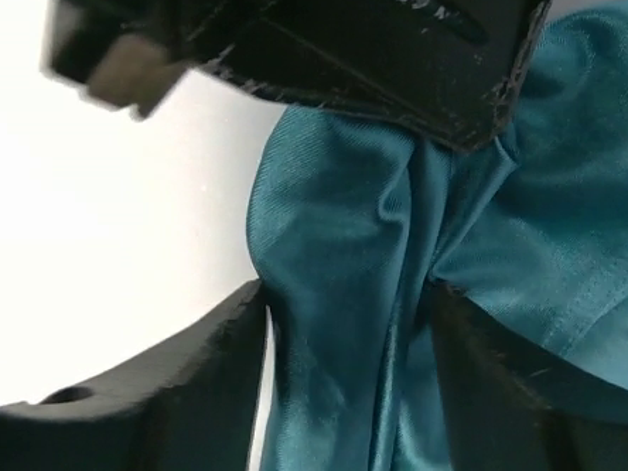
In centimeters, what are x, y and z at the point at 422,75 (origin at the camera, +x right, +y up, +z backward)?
(1.9, 2.9, -9.8)

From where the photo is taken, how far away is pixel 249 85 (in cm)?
8.2

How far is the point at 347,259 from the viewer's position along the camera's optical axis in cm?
13.3

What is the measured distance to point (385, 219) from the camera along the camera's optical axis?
0.13 meters

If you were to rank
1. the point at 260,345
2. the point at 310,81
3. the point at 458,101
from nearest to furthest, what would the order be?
1. the point at 310,81
2. the point at 458,101
3. the point at 260,345

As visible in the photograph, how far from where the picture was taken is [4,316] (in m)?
0.18

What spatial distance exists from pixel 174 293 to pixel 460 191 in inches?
3.51

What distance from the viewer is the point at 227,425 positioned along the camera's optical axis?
0.328 ft

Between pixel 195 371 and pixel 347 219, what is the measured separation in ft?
0.18

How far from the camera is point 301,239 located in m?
0.13

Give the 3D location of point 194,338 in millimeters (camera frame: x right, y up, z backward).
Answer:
(-22, -19, -102)

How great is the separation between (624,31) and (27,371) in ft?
0.65

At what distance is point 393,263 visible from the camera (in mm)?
134

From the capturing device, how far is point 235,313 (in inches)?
4.59

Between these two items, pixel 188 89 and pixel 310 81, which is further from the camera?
pixel 188 89

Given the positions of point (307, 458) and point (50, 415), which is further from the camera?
point (307, 458)

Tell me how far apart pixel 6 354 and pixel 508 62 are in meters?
0.17

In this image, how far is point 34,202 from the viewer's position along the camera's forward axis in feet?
0.54

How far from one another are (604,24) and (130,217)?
0.437ft

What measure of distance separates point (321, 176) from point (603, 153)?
0.07 m

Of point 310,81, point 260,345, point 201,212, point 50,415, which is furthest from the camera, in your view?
point 201,212

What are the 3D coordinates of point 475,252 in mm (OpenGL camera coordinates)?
(42, -4, -142)

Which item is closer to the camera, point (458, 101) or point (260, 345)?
point (458, 101)
